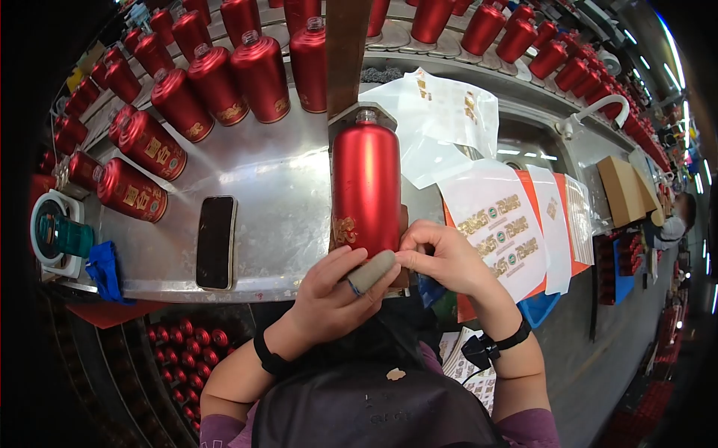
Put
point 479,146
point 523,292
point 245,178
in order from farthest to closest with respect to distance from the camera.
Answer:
point 479,146 > point 523,292 > point 245,178

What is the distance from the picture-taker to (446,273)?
247 millimetres

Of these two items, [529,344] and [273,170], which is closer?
[529,344]

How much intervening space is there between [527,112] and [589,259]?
1.503ft

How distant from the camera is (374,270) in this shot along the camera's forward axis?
23.1 centimetres

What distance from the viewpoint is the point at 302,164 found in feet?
1.205

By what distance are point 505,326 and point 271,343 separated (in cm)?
30.7

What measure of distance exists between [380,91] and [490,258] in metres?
0.398

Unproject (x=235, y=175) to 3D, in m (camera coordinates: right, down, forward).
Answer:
(-0.251, -0.091, 0.346)

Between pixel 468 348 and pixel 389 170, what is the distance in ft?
0.845

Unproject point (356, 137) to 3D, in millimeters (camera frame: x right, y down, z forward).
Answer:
(-24, -103, 252)

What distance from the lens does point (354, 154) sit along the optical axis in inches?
10.01

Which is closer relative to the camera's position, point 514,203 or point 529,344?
point 529,344

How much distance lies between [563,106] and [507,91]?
1.109 feet

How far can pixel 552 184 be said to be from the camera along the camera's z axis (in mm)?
454

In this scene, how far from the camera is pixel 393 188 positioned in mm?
272

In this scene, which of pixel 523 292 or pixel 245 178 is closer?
pixel 245 178

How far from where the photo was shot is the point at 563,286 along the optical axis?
404 millimetres

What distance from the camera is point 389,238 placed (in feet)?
0.890

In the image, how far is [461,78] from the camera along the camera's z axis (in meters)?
0.470

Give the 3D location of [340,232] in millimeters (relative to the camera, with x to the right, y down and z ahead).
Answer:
(-41, 6, 257)

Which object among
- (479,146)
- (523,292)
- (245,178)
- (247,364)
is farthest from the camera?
(479,146)

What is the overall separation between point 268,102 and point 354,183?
0.241m
